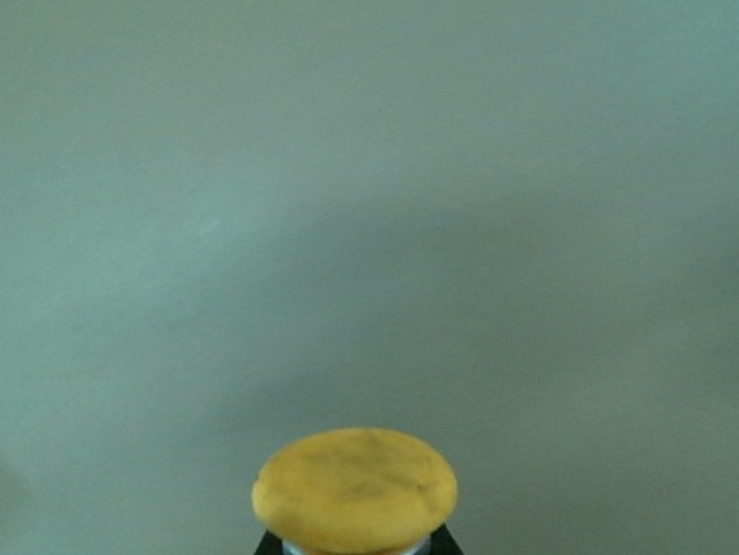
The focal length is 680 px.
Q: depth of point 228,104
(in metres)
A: 0.33 m
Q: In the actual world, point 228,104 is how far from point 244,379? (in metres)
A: 0.14 m
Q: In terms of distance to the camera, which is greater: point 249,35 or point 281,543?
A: point 249,35
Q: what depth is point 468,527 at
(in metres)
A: 0.34 m
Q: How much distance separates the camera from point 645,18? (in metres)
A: 0.27 m
